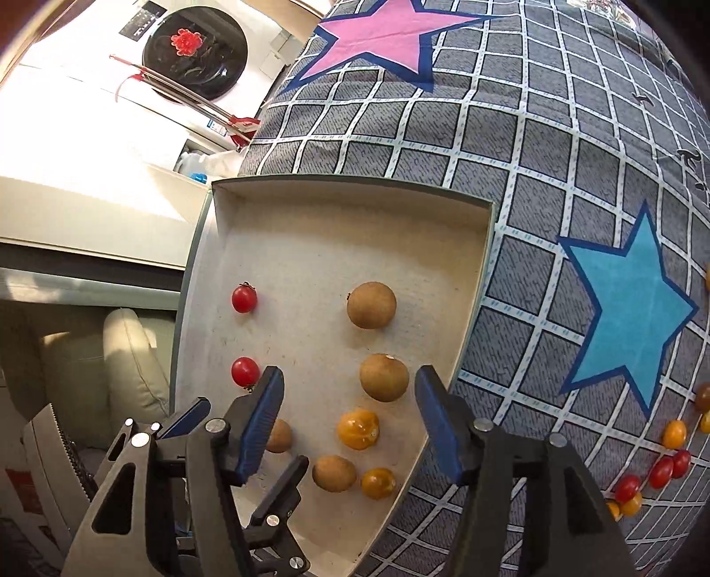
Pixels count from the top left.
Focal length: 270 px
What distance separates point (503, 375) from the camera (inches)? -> It's 5.2 in away.
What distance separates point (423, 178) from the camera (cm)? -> Point (423, 178) sits about 15.8 cm away.
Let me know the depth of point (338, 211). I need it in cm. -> Somewhere near 17.8 cm.
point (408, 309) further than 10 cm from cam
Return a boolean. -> True
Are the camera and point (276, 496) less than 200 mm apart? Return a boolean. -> True
